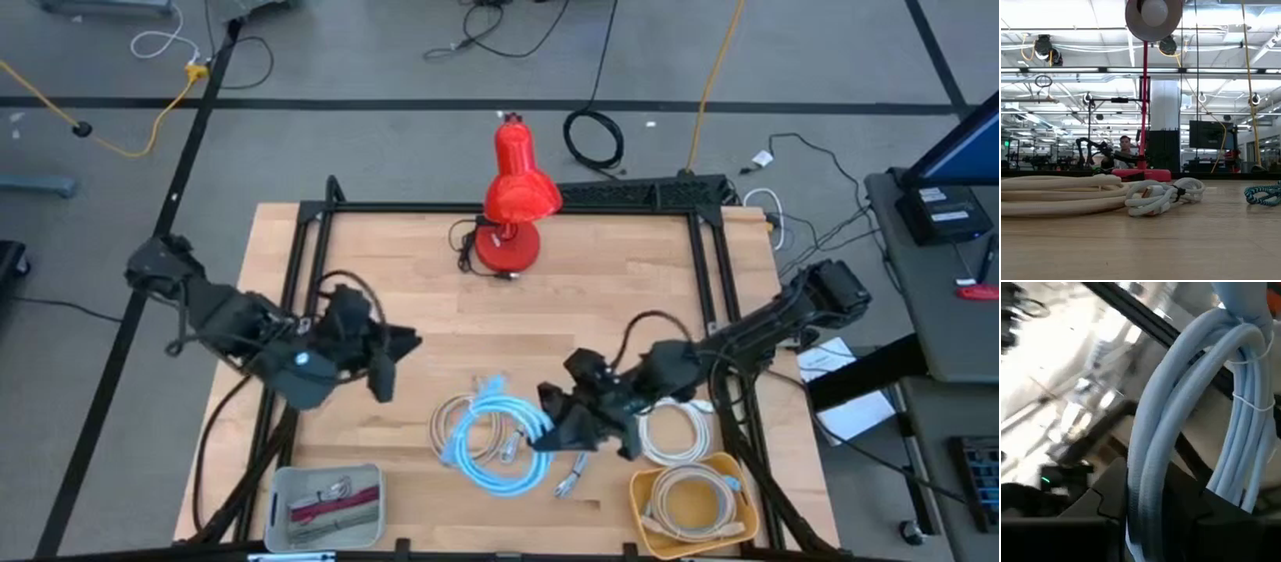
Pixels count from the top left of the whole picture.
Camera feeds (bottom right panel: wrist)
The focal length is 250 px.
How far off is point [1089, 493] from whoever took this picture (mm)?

It's roughly 70 mm from the lens.

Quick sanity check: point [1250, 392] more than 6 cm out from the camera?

Yes

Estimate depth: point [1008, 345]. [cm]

It's about 260.6 cm away.

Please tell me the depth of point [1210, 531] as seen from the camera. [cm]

Roughly 5.4 cm.

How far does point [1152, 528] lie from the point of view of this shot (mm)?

Its depth is about 79 mm.

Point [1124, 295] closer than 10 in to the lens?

No

